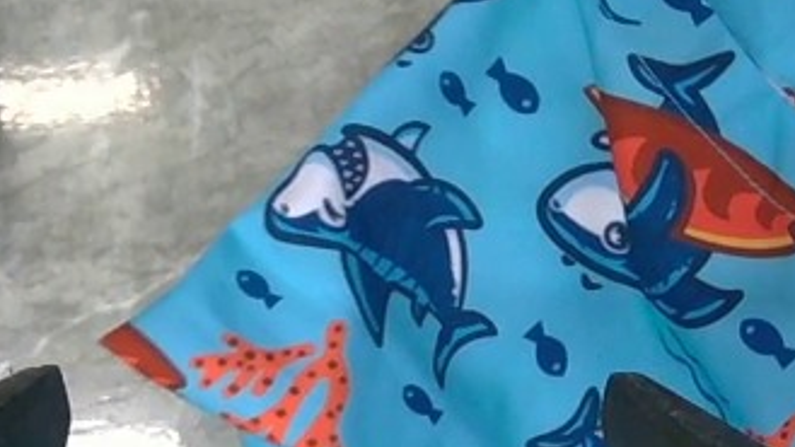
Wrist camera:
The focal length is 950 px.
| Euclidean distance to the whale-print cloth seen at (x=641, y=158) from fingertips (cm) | 13.2 |
